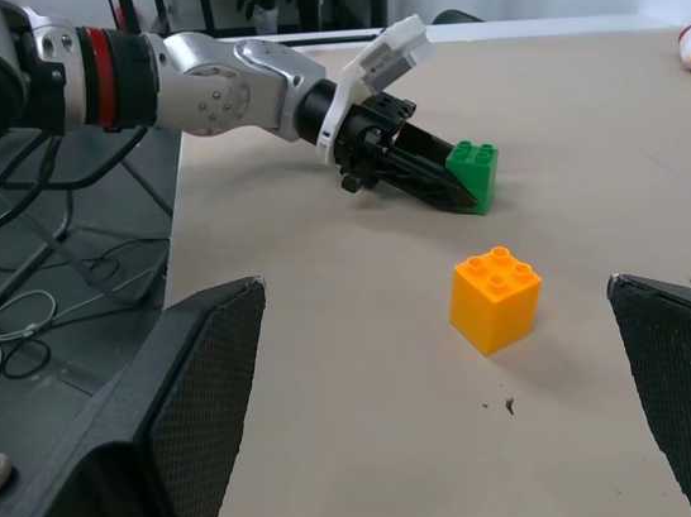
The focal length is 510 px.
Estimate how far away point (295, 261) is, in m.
0.307
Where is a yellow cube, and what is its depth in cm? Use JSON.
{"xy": [495, 300], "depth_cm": 22.5}
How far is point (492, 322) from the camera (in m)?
0.232
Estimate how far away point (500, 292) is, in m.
0.228
